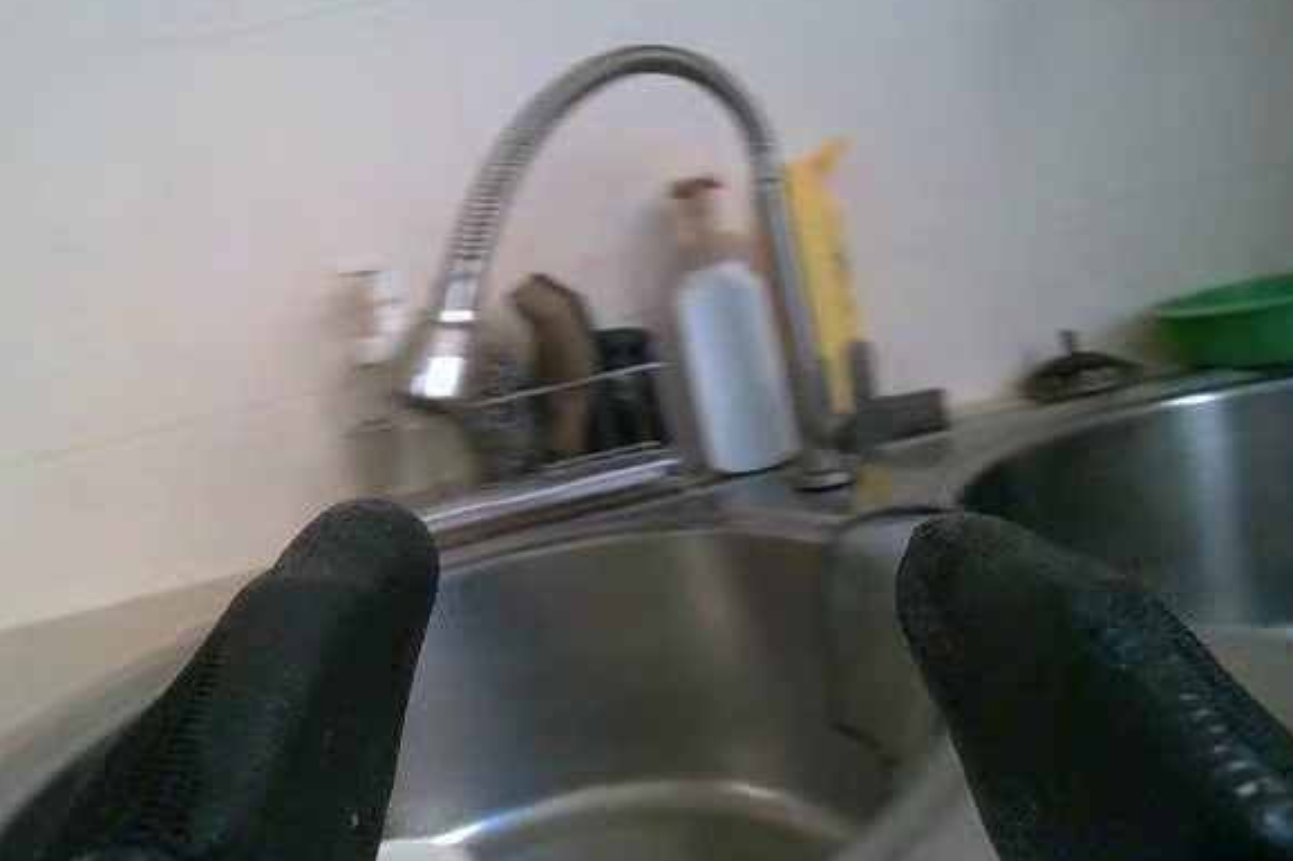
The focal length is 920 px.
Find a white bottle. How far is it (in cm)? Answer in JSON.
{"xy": [723, 298], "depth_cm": 57.6}
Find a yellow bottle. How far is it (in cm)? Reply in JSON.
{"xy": [817, 215], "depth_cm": 59.1}
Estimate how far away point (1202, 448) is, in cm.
54.9
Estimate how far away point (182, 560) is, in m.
0.639
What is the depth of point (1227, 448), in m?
0.546
